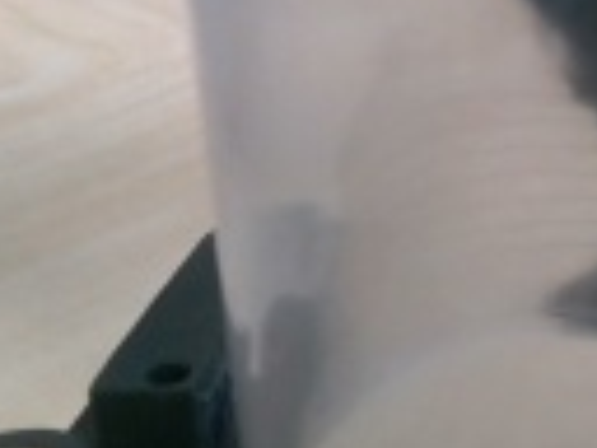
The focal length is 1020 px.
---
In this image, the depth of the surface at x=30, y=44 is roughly 26.4 cm.
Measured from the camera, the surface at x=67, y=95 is 26.3 cm away.
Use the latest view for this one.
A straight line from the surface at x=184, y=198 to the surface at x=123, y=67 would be 3.9 cm long.
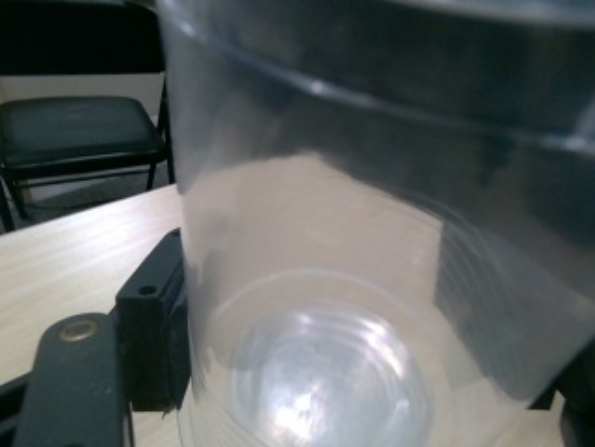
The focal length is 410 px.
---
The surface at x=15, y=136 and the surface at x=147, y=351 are 111.7 cm apart.
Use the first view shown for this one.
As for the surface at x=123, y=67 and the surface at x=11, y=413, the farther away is the surface at x=123, y=67.
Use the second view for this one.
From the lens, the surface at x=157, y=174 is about 148.3 cm away.
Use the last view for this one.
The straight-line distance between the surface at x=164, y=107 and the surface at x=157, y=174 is 45.0 cm.
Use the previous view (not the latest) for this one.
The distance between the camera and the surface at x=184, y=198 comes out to 27.3 cm.
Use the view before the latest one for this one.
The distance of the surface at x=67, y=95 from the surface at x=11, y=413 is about 8.5 cm.
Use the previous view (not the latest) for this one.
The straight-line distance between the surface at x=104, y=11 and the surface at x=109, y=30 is 0.6 cm.
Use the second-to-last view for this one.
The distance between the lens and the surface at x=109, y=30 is 28.5 cm.
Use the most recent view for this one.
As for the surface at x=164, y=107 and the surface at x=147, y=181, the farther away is the surface at x=147, y=181.
